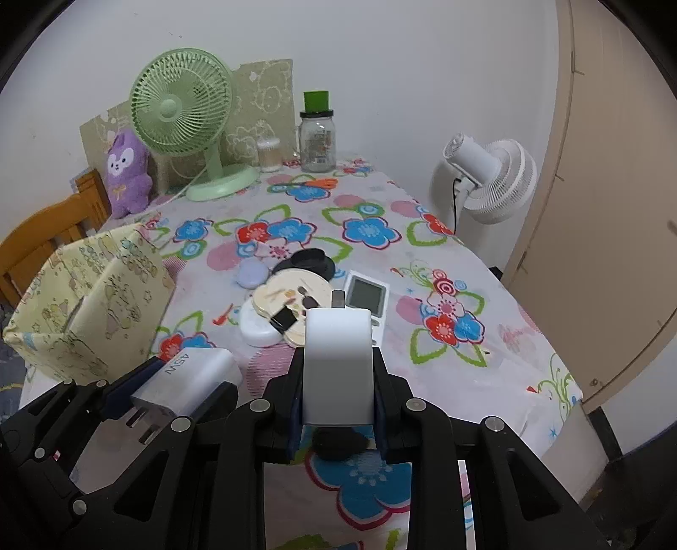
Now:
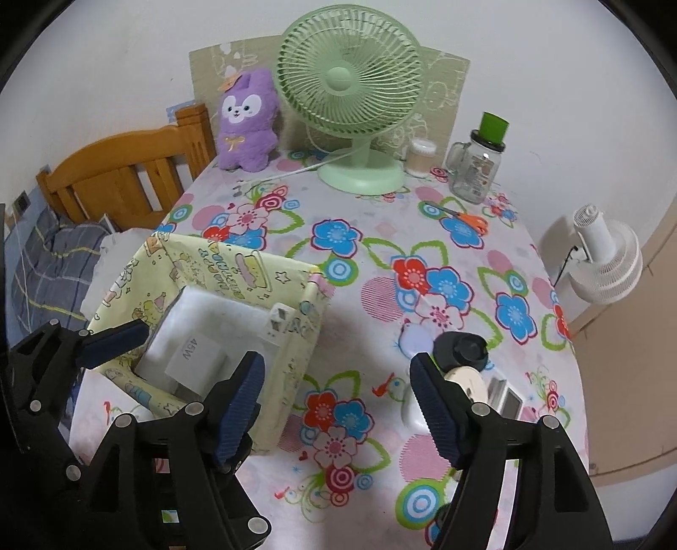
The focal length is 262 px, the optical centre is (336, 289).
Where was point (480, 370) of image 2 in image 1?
[327, 278]
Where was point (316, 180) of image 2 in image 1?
[184, 201]
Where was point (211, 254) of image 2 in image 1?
[86, 249]
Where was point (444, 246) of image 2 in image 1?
[287, 206]
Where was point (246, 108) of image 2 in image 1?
[123, 160]
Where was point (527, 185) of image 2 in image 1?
[388, 145]
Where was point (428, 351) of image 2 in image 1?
[264, 277]
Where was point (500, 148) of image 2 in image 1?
[329, 113]
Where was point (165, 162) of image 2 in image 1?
[76, 229]
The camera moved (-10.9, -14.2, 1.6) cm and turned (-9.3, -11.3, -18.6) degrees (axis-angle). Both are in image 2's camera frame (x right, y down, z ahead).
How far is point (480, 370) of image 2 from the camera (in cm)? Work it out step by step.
Same point in image 1: (327, 278)
Lens distortion: too large to triangulate
Estimated depth ≈ 25.8 cm
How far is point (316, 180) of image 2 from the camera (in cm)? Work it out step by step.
Same point in image 1: (184, 201)
Lens distortion: too large to triangulate
Estimated depth ≈ 46.0 cm
